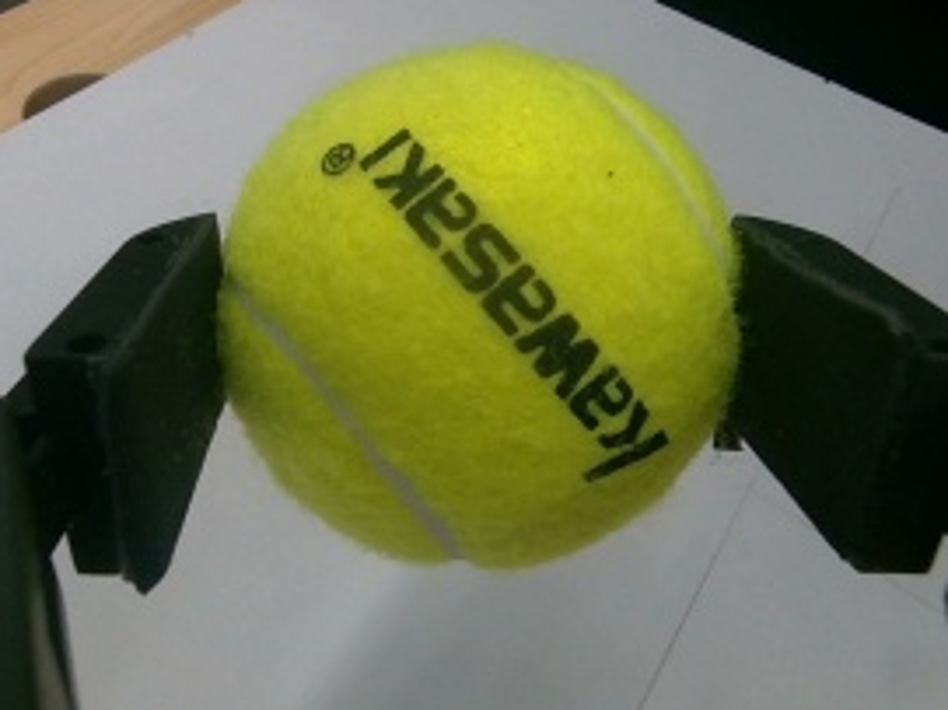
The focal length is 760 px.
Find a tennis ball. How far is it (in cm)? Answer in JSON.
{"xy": [477, 327], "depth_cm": 8.8}
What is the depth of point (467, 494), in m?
0.094
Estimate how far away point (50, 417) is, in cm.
7.6
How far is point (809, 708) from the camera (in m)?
0.202
